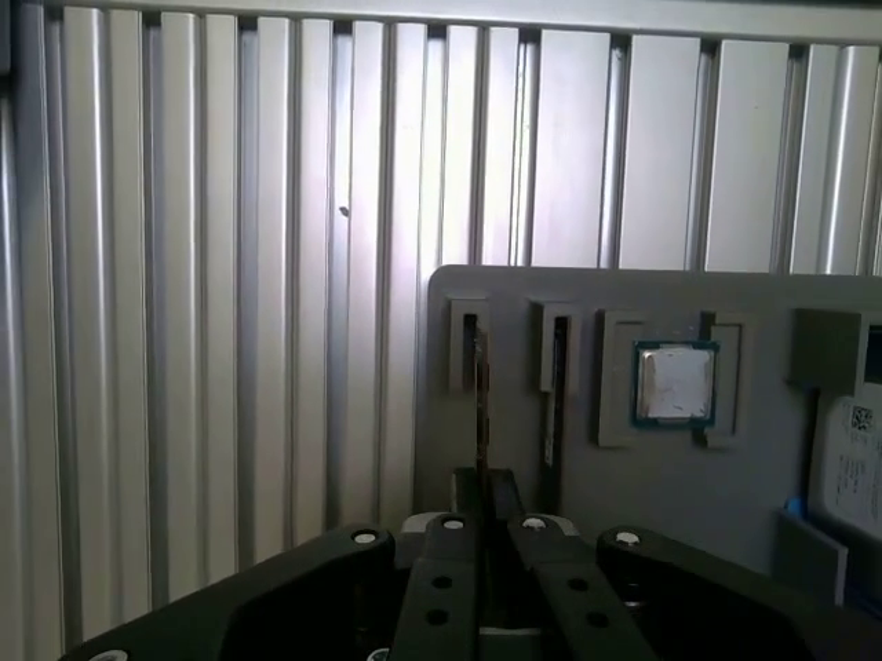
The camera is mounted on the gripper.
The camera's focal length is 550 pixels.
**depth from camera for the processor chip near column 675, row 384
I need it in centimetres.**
22.5 centimetres

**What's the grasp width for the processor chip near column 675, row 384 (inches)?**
1.4 inches

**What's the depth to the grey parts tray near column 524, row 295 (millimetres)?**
230 millimetres

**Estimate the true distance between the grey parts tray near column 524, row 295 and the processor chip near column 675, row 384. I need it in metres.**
0.073 metres

